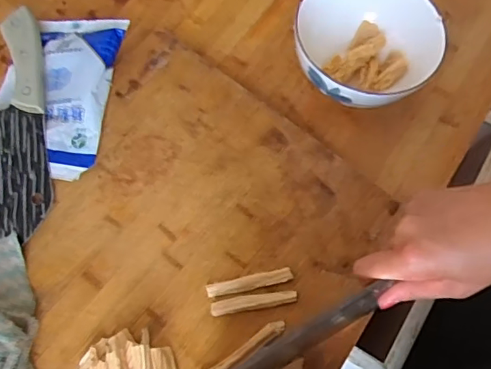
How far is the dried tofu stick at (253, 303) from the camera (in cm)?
44.3
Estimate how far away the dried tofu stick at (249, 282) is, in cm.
44.9
